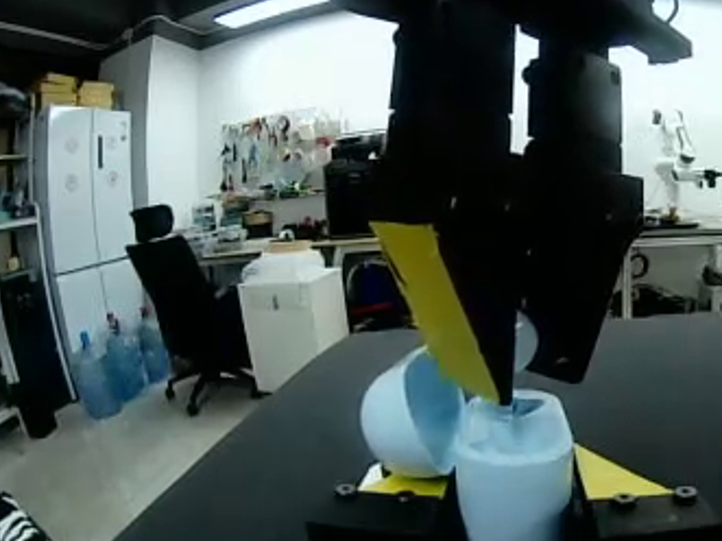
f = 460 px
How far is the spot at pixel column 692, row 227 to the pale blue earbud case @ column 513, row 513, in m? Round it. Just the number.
2.3

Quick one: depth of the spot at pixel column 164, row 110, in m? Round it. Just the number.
3.5

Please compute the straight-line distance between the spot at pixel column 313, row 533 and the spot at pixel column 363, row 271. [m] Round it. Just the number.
2.8

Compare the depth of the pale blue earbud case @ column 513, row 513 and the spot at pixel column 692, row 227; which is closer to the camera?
pale blue earbud case @ column 513, row 513

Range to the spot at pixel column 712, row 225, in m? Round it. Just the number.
1.7

